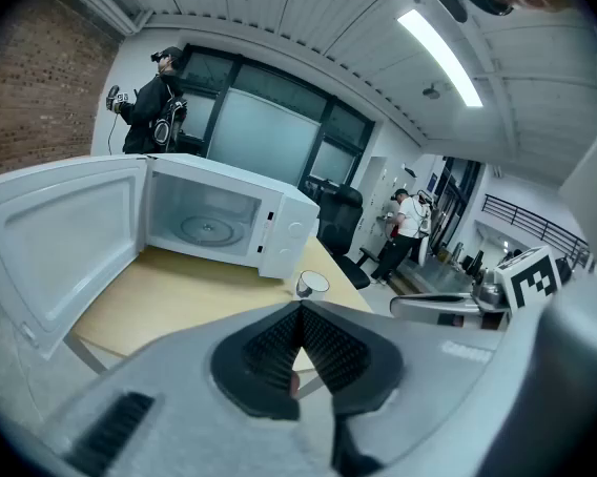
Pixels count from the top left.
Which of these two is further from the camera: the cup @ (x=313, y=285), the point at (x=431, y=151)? The more distant is the point at (x=431, y=151).
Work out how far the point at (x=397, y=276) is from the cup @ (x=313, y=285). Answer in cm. About 275.1 cm apart.
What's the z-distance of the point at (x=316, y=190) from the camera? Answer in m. I'd estimate 2.760 m.
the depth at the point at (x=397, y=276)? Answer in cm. It's 247.9 cm away.
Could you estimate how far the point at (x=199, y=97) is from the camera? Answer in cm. 159.6 cm or so.
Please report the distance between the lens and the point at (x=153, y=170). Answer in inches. Looks like 10.3 in.
